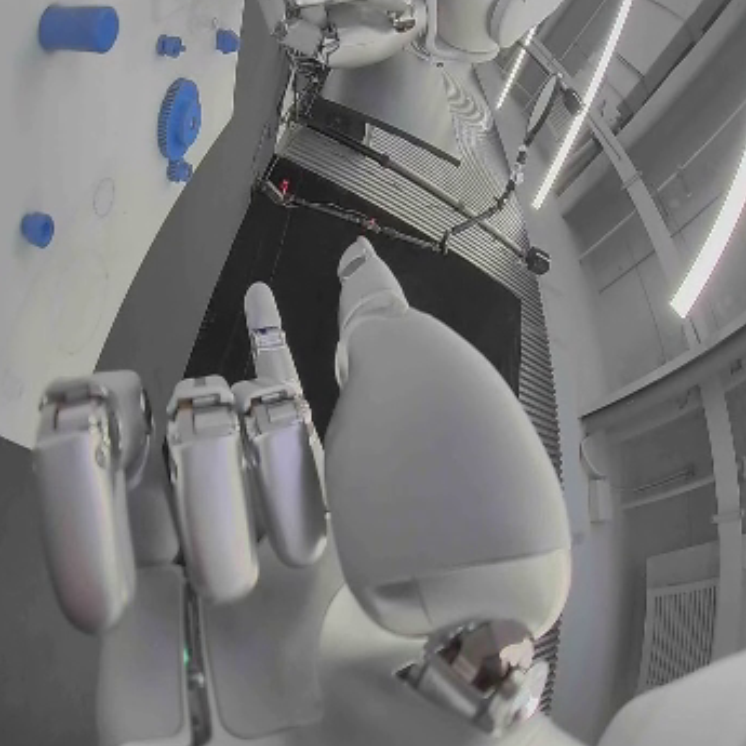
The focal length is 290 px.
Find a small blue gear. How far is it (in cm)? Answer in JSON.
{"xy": [182, 109], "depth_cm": 19.8}
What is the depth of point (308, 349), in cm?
94.6
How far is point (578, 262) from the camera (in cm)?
233.6
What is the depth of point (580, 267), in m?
2.329
